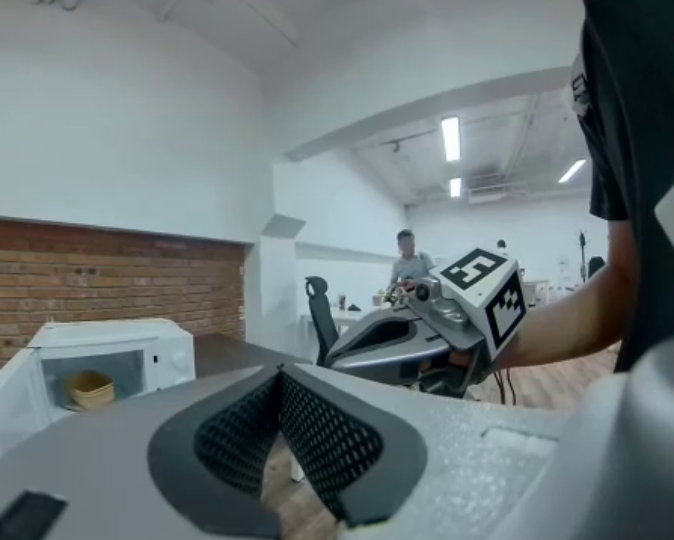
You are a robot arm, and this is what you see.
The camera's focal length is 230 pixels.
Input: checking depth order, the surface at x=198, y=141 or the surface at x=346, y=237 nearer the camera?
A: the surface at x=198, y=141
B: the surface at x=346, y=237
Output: A: the surface at x=198, y=141
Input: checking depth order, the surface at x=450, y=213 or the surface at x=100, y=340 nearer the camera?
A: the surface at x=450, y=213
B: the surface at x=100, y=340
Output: B: the surface at x=100, y=340
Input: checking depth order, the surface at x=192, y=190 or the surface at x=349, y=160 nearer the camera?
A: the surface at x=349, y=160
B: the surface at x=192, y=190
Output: B: the surface at x=192, y=190
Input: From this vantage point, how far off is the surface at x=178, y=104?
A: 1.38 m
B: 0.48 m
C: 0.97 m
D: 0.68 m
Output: C: 0.97 m
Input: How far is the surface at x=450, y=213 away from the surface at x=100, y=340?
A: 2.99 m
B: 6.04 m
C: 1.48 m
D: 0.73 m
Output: B: 6.04 m
